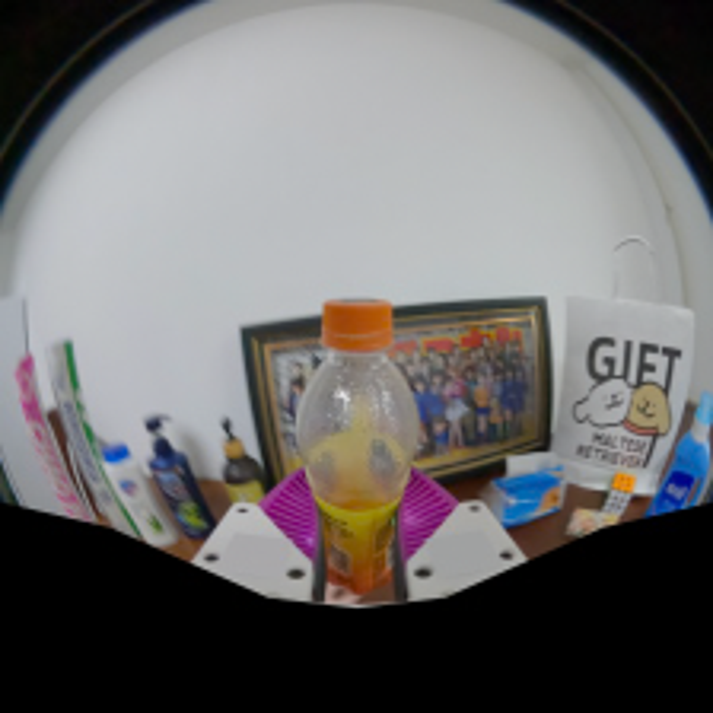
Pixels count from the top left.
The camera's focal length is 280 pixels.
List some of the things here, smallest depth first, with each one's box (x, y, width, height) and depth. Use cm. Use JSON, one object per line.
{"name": "blue tissue pack", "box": [490, 468, 73, 60], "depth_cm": 33.2}
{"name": "blue bottle", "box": [146, 417, 70, 121], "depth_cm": 33.2}
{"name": "framed group photo", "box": [242, 299, 309, 185], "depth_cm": 50.3}

